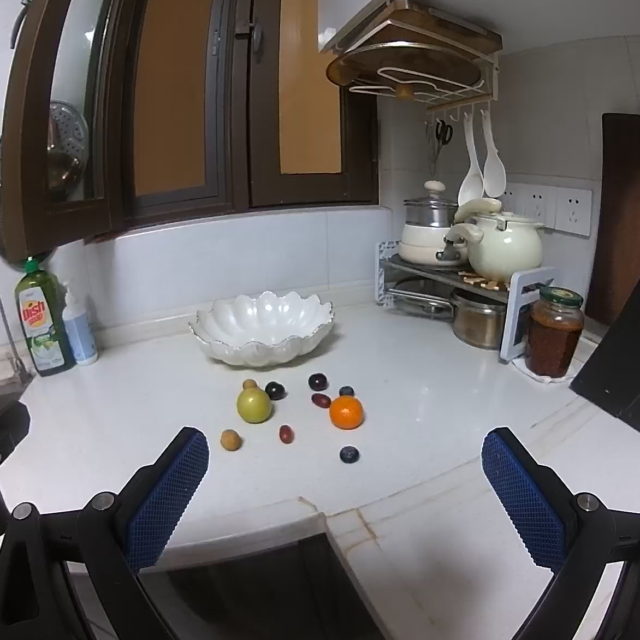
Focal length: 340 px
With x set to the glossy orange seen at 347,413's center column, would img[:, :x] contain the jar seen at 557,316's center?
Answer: no
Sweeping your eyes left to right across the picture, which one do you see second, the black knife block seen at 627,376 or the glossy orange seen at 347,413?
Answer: the black knife block
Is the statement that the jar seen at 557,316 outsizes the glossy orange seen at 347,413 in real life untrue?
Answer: no
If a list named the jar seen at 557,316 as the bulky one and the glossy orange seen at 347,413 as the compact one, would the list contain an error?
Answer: no
